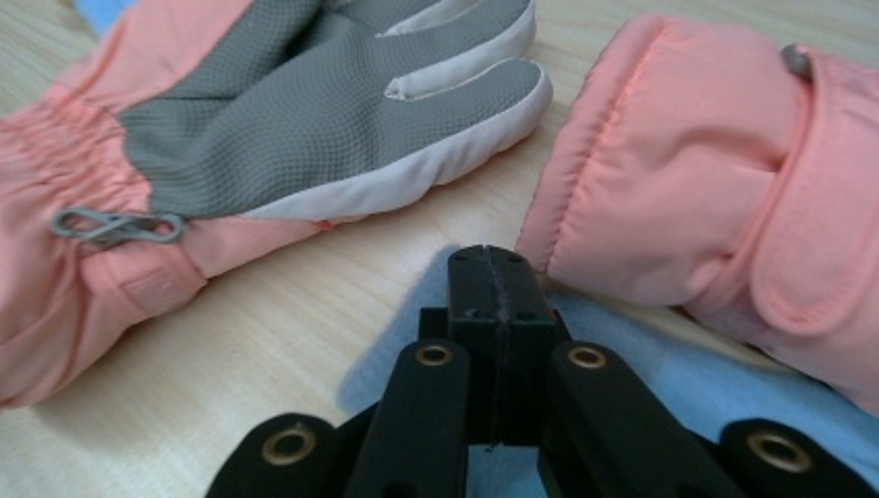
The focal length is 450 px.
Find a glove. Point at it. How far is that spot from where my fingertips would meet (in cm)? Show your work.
Where the fingertips would meet: pixel (474, 283), depth ≈ 11.2 cm
Glove: pixel (703, 212), depth ≈ 9.6 cm
Forward = object depth - fingertip depth = 9.6 - 11.2 = -1.6 cm
Right of the fingertips ≈ 4.8 cm
Down from the fingertips ≈ -1.6 cm
Straight-line distance = sqrt(forward^2 + right^2 + down^2) = sqrt((-1.6)^2 + 4.8^2 + (-1.6)^2) = 5.3 cm
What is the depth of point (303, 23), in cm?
13.9
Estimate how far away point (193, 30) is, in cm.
13.2
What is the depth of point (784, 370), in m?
0.117
